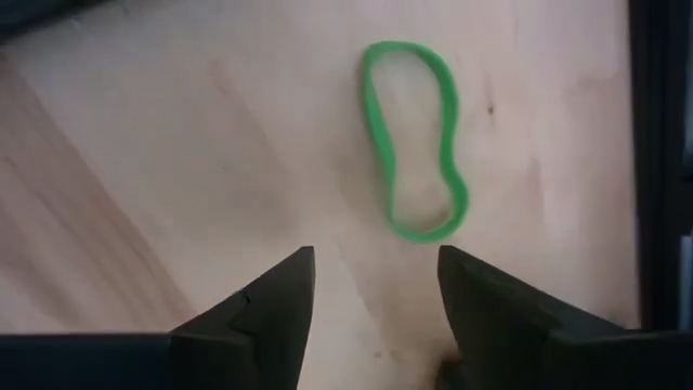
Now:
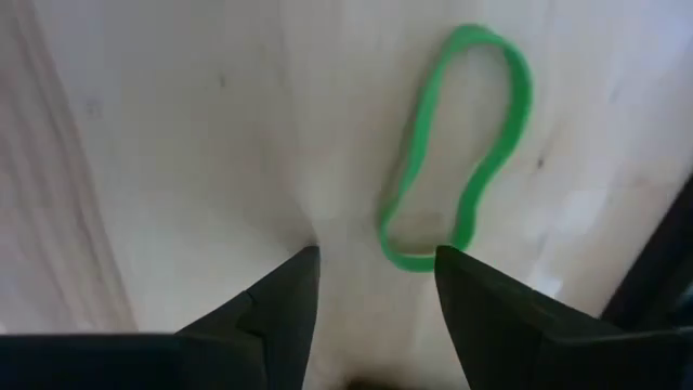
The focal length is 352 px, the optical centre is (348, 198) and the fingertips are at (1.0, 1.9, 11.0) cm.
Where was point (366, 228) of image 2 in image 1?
[379, 222]
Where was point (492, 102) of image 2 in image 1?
[423, 90]
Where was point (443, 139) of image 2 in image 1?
[401, 129]
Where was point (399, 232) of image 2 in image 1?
[409, 213]
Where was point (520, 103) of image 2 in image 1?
[446, 83]
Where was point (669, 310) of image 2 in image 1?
[681, 173]
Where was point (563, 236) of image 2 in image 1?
[551, 154]
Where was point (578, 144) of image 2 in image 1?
[513, 82]
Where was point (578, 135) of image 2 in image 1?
[508, 76]
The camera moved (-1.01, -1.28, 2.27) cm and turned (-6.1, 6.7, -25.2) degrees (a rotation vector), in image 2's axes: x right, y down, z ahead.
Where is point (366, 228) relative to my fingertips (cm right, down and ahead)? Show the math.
Same point in image 1: (379, 222)
Lens distortion: small
Without the rotation = (379, 222) rotated by (6.1, -6.7, 25.2) degrees = (334, 188)
Parallax in y = 188 - 228 = -40 px
Pixels from centre = 188 - 198 = -10 px
Depth = (focal length × move down - pixels from centre × move ahead) / parallax = (352 × (-1.28) - (-10) × 2.27) / (-40) = (-450.56 - (-22.7)) / (-40) = -427.86 / (-40) = 10.7 cm
Right of the camera = (x - centre x) × depth / focal length = (366 - 348) × 10.7 / 352 = 0.5 cm
Down from the camera = (y - centre y) × depth / focal length = (228 - 198) × 10.7 / 352 = 0.9 cm
Offset = (right, down, depth) - fingertips = (0.5, 0.9, 10.7) - (1.0, 1.9, 11.0) = (-0.5, -1.0, -0.3) cm
Between the fingers? maybe
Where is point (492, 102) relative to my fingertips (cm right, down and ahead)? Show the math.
Same point in image 1: (423, 90)
Lens distortion: small
Without the rotation = (423, 90) rotated by (6.1, -6.7, 25.2) degrees = (431, 86)
Parallax in x = 431 - 492 = -61 px
Pixels from centre = 431 - 348 = 83 px
Depth = (focal length × move right - pixels from centre × move ahead) / parallax = (352 × (-1.01) - 83 × 2.27) / (-61) = (-355.52 - 188.41) / (-61) = -543.93 / (-61) = 8.9 cm
Right of the camera = (x - centre x) × depth / focal length = (492 - 348) × 8.9 / 352 = 3.6 cm
Down from the camera = (y - centre y) × depth / focal length = (102 - 198) × 8.9 / 352 = -2.4 cm
Offset = (right, down, depth) - fingertips = (3.6, -2.4, 8.9) - (1.0, 1.9, 11.0) = (2.6, -4.3, -2.1) cm
Between the fingers? no
